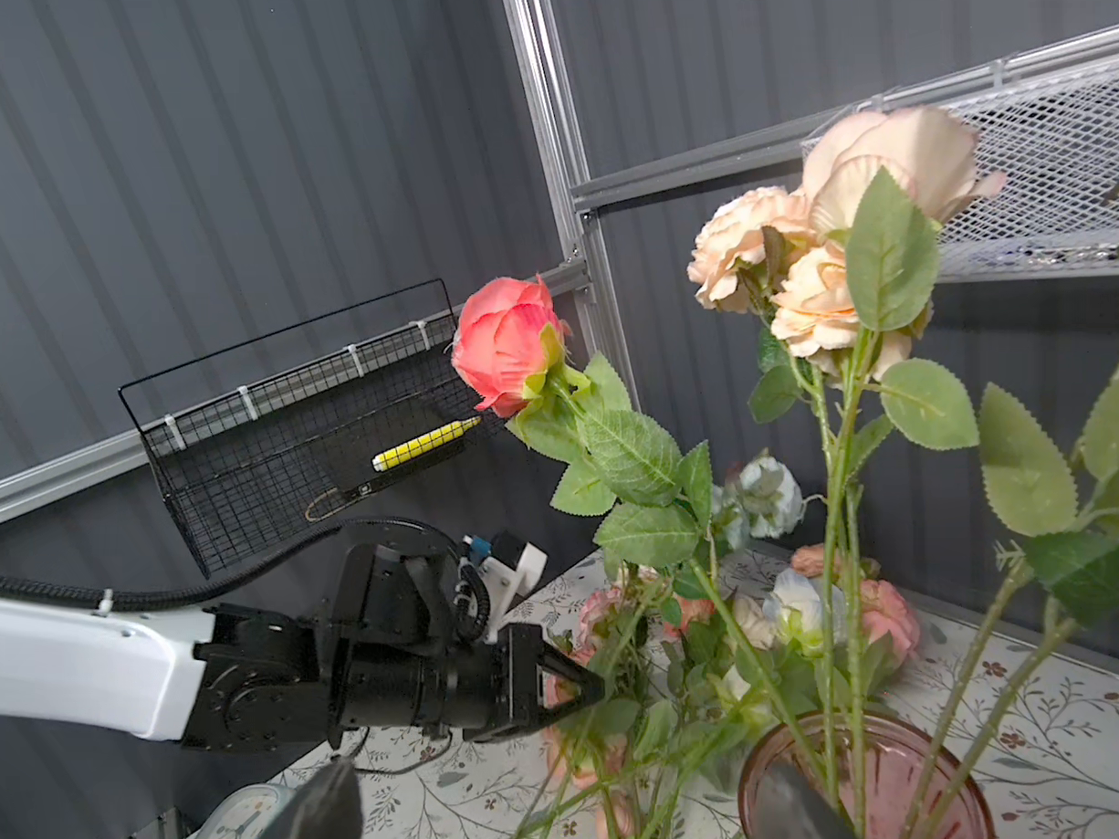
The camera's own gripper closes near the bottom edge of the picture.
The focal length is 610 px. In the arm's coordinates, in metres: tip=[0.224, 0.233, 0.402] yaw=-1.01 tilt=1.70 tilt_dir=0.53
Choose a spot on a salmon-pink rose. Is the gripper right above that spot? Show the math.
Salmon-pink rose: pixel (505, 359)
Spot straight below the gripper: below the image
Offset right in the image: about -0.020 m
Offset up in the image: about 0.251 m
Image right, in the arm's axes = (cos(yaw), sin(yaw)) = (cos(-1.01), sin(-1.01)) = (0.532, -0.847)
Image up, in the arm's axes = (-sin(yaw), cos(yaw)) = (0.847, 0.532)
Move = offset right * image right + offset up * image up = -0.020 * (0.532, -0.847) + 0.251 * (0.847, 0.532) = (0.202, 0.150) m
Goal = tip + move = (0.224, 0.233) + (0.202, 0.150) = (0.426, 0.383) m
Distance to move = sqrt(0.202^2 + 0.150^2) = 0.252 m
Lined up (within 0.02 m)? 0.252 >= 0.02, so no
